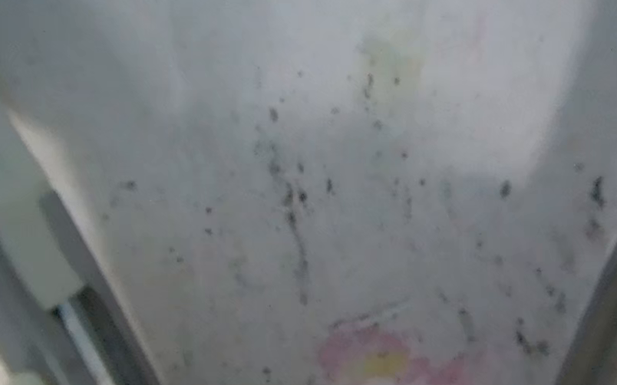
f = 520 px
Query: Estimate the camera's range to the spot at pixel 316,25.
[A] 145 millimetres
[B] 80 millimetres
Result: B
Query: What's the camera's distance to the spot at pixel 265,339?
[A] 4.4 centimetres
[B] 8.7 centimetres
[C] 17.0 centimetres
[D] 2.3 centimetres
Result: B
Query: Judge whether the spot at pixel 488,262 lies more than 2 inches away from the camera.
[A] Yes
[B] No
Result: A
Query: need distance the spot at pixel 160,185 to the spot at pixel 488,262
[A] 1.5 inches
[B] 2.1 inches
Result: B
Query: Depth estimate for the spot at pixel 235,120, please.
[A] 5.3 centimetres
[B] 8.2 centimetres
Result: B
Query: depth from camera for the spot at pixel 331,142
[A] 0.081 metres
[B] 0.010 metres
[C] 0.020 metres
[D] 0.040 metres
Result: A
